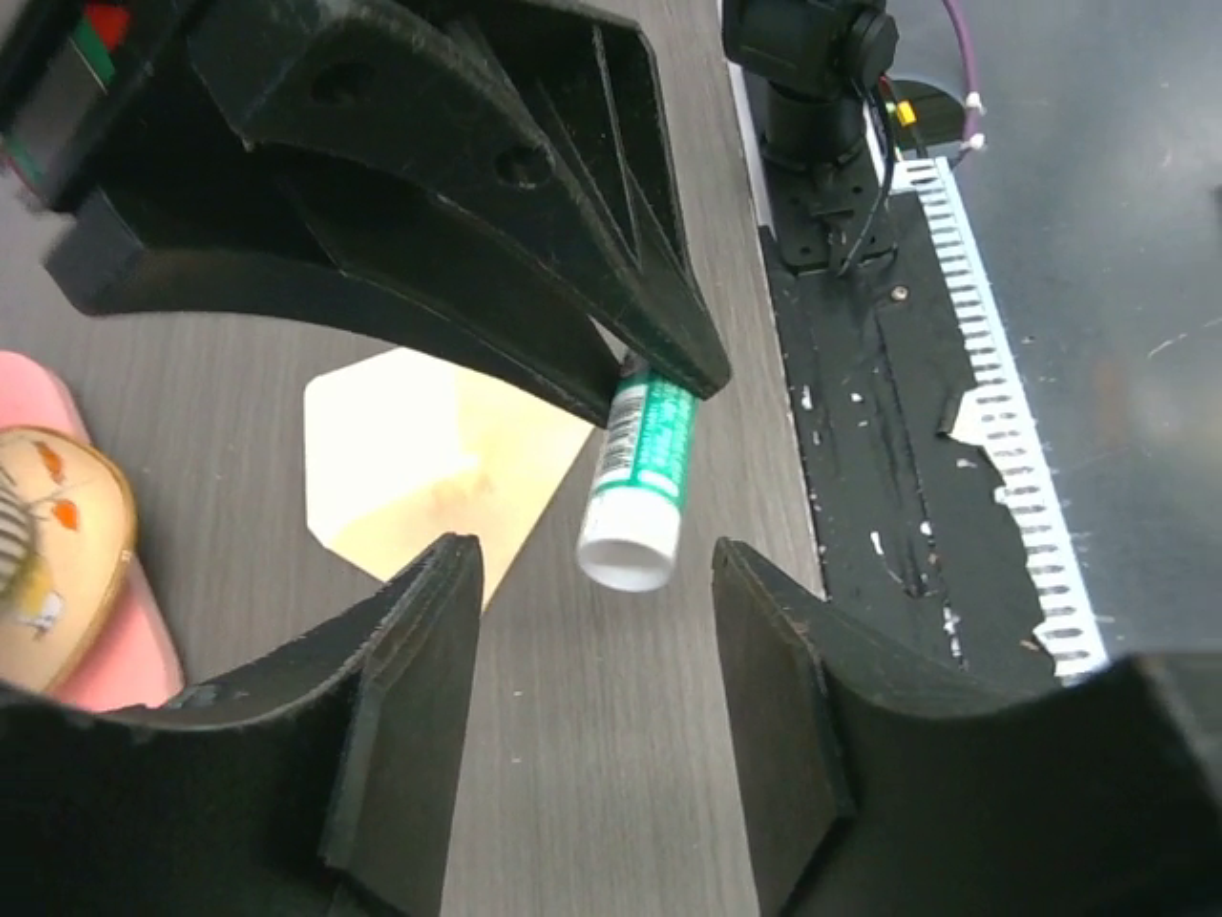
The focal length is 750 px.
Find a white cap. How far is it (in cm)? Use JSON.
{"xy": [631, 530], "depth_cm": 14.2}
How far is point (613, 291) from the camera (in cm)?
14.4
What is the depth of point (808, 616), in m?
0.100
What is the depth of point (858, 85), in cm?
40.4
